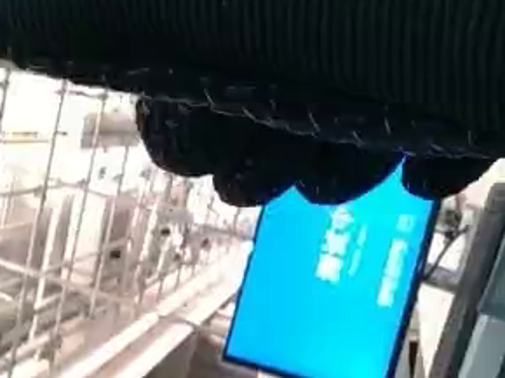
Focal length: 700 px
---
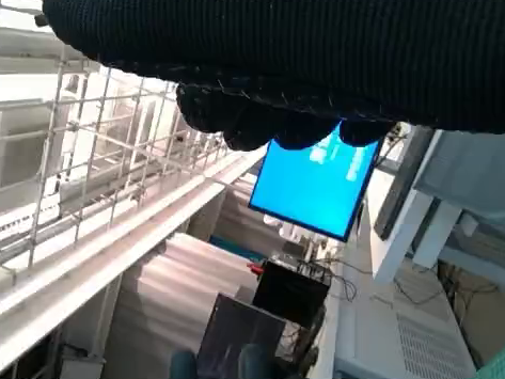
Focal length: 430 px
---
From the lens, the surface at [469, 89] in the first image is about 6.2 cm away.
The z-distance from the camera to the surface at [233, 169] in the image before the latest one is 10.9 cm.
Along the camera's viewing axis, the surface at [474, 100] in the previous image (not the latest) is 6.3 cm out.
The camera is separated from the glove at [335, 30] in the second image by 5.8 cm.
